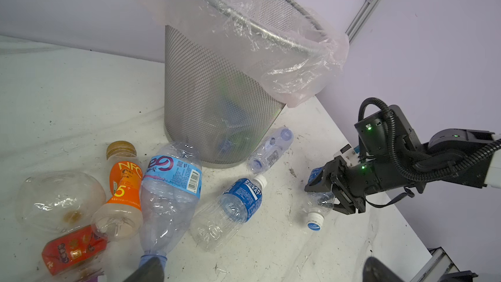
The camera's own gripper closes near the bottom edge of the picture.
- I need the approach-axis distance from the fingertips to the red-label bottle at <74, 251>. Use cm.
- approximately 9.2 cm
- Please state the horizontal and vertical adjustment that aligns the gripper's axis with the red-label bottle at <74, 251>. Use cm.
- 20.8 cm to the left, 9.7 cm down
